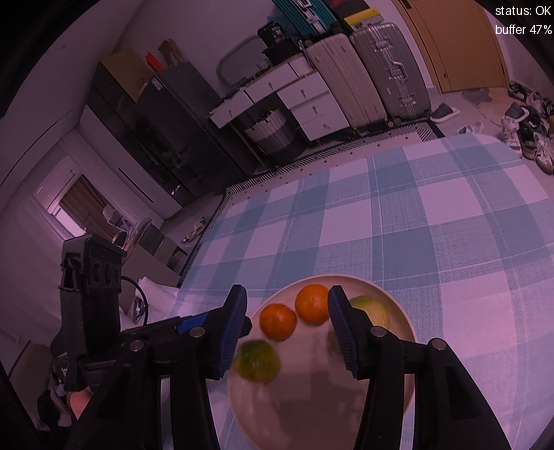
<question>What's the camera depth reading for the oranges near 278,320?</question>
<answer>About 21.8 cm.</answer>
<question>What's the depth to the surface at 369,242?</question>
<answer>The surface at 369,242 sits about 25.8 cm away.</answer>
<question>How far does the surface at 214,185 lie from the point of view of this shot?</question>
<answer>Depth: 244.2 cm.</answer>
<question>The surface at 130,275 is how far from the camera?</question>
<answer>107.0 cm or so.</answer>
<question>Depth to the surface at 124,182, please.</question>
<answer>Roughly 286.3 cm from the viewpoint.</answer>
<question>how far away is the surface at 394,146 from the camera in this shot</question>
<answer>Estimated at 112.0 cm.</answer>
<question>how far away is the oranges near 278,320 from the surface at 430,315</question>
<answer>Roughly 15.9 cm in a straight line.</answer>
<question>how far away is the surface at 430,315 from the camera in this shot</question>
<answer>About 16.1 cm from the camera.</answer>
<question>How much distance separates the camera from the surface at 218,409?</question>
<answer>I'd estimate 20.8 cm.</answer>
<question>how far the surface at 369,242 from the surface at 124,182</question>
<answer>That's roughly 409.2 cm.</answer>
